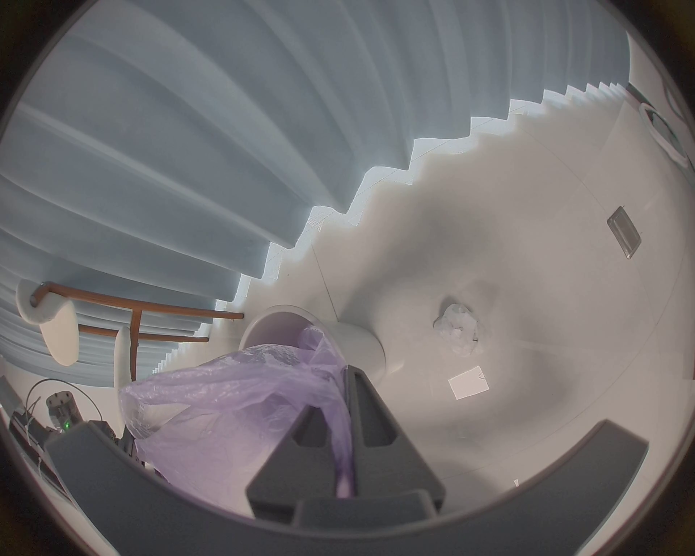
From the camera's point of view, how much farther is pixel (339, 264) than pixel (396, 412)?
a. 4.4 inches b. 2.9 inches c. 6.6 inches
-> c
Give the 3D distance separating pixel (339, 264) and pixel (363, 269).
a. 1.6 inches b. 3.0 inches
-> b
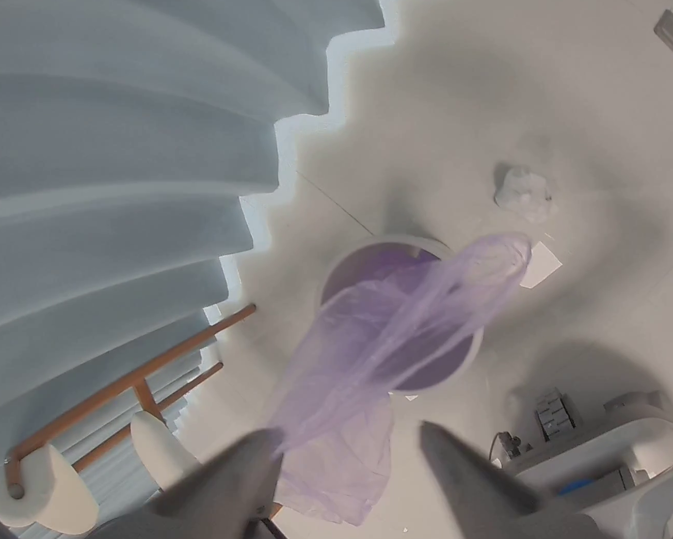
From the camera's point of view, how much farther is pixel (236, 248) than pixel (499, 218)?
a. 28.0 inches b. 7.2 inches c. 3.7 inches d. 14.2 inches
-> b
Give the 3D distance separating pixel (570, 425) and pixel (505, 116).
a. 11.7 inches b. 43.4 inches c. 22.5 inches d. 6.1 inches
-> c
